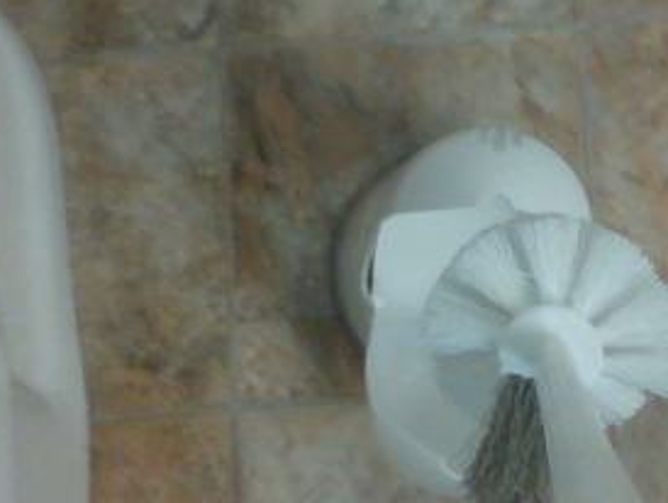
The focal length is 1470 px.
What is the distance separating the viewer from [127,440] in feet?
2.54

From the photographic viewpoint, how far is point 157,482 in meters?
0.77

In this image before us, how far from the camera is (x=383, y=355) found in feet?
2.13

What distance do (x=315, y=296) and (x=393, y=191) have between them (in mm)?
160

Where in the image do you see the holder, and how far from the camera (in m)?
(403, 360), 0.647 m

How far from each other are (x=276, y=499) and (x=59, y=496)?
0.11 m

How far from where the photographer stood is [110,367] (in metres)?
0.78

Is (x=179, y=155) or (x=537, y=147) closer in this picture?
(x=537, y=147)

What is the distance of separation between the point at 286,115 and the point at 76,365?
172 mm

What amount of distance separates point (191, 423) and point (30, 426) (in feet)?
0.28

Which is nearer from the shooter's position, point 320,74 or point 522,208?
point 522,208

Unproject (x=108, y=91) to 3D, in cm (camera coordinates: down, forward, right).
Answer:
(-8.7, 80.7, -12.3)

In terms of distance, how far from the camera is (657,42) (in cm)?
79.8

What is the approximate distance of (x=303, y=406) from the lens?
774 millimetres

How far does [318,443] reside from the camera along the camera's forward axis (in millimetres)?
770

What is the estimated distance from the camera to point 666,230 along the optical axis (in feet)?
2.56

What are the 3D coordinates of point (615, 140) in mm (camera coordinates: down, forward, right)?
(-60, 790, 151)
